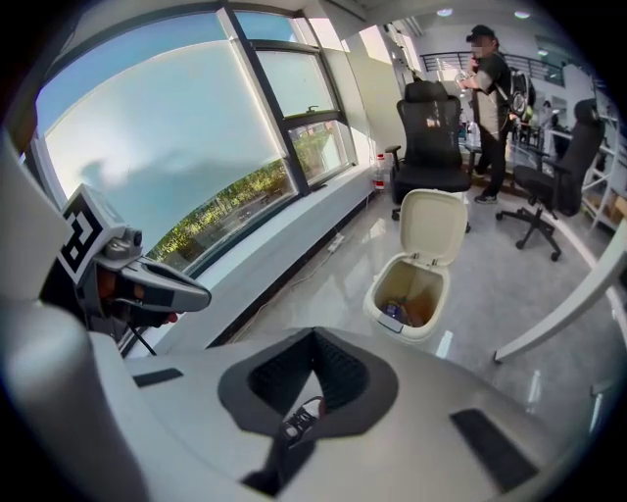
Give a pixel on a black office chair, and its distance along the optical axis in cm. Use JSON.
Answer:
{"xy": [431, 137], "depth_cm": 78.1}

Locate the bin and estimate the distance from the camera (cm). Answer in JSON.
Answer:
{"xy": [410, 293], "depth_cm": 56.1}

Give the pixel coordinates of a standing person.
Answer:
(490,88)

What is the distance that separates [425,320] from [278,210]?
123.3cm

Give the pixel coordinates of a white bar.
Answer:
(558,314)

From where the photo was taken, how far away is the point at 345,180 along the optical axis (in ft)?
4.30

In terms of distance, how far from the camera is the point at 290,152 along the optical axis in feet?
3.54

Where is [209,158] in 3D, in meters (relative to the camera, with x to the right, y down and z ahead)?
(-0.733, -0.661, 0.785)

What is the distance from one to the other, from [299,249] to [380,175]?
1195 mm

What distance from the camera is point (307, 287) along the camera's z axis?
1018 millimetres

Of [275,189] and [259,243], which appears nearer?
[259,243]

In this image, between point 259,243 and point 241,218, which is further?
point 241,218

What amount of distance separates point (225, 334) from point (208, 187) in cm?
103.9

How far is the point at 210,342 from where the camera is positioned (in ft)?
2.58

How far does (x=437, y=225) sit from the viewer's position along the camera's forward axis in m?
0.34

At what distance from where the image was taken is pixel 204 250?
0.96m

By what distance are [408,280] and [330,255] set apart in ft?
2.29

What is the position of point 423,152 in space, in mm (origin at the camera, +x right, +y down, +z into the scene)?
(872, -815, 888)

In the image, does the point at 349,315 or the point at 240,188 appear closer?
the point at 349,315

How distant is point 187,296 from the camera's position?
122mm

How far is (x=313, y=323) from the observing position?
81.5 cm
